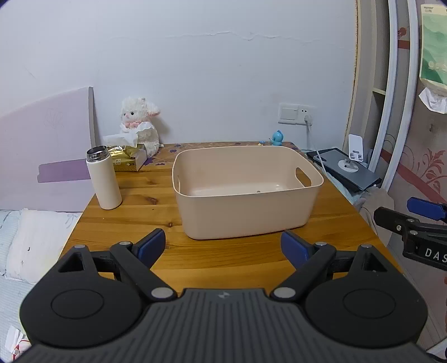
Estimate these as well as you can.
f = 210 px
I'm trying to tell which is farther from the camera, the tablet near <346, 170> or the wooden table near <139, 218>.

tablet

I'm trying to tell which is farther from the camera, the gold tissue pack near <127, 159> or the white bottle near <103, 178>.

gold tissue pack

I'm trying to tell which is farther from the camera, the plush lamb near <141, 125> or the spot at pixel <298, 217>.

plush lamb near <141, 125>

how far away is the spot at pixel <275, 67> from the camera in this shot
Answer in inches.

28.7

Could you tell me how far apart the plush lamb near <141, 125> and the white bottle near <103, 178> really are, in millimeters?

311

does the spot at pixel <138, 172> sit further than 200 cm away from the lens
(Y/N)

N

